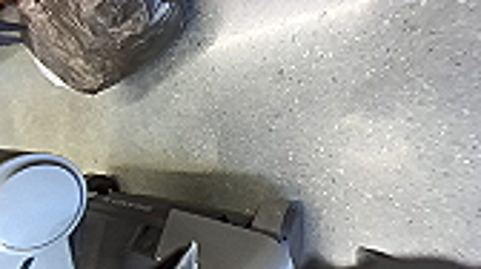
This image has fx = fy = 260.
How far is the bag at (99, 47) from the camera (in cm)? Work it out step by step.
Actual size ≈ 27.9 cm
Opposite edges: (30, 47), (161, 47)
Apparent size = 161 − 30 = 131 px
Depth = focal length × actual size ÷ apparent size = 260 × 27.9 ÷ 131 = 55.4 cm
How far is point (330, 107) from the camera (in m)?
0.478
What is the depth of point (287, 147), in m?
0.527
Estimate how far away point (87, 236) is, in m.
0.520
